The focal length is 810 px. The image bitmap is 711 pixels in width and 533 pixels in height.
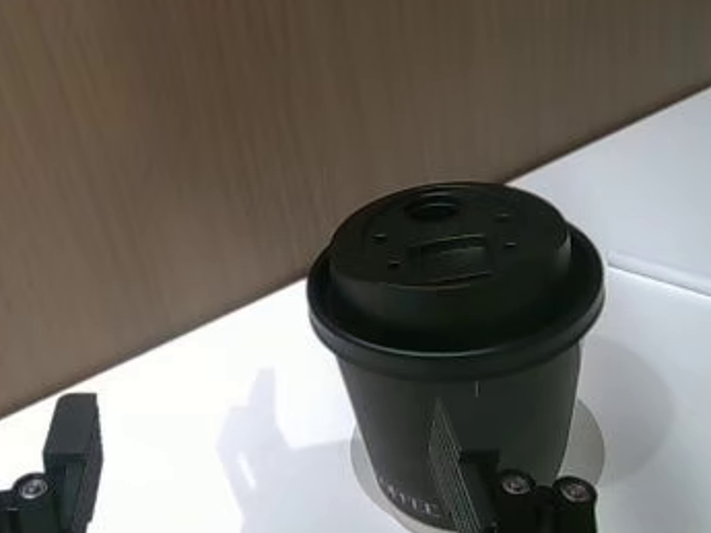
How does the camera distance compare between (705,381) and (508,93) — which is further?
(508,93)

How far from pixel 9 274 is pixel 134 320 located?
6.9 cm

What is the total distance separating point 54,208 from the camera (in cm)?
34.8

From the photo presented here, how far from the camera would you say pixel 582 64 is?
50.5 centimetres

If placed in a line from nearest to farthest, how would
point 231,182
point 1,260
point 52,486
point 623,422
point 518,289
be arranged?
point 52,486 → point 518,289 → point 623,422 → point 1,260 → point 231,182

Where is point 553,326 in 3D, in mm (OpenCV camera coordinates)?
(49, 15, 214)

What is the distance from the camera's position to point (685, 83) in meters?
0.57

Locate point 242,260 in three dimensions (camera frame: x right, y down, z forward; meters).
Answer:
(-0.059, -0.003, 0.419)

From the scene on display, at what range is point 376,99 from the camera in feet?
1.41

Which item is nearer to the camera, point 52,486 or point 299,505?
point 52,486

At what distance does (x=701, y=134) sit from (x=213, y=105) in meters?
0.30

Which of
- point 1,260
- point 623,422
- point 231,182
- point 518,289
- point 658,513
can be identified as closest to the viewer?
point 518,289

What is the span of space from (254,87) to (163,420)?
162mm

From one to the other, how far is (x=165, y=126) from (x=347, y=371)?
0.18 m

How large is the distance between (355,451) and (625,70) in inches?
13.12

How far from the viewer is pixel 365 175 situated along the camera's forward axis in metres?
0.44

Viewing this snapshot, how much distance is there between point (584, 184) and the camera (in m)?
0.46

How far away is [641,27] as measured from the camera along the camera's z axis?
0.52 m

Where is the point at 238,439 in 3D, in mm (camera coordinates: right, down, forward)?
(-48, 70, 324)

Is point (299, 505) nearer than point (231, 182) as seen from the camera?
Yes

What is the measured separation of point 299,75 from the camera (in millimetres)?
396

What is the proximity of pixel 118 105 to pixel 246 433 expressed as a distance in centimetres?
15.3

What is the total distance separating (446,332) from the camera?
215 millimetres
